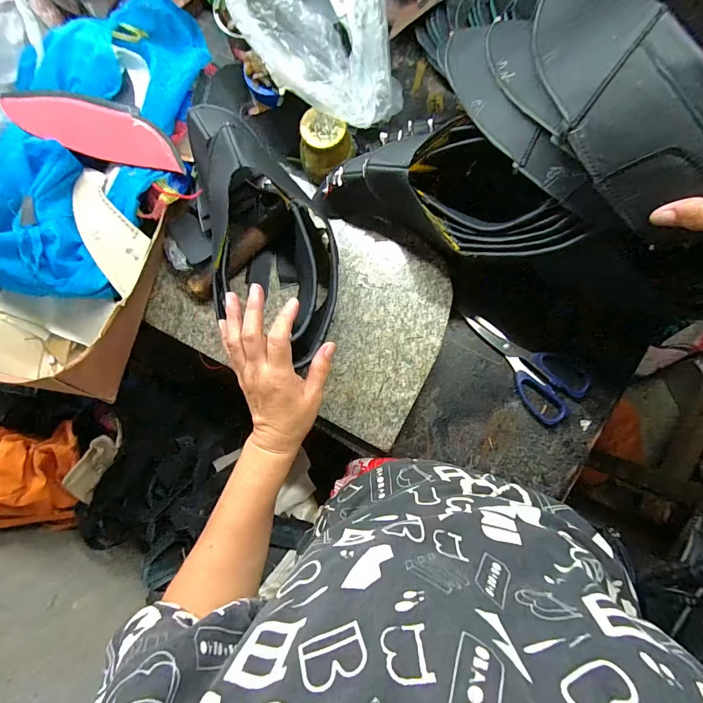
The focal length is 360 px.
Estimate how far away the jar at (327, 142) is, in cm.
44.7
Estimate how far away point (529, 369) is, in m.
0.46
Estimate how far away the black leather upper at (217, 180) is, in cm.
41.4
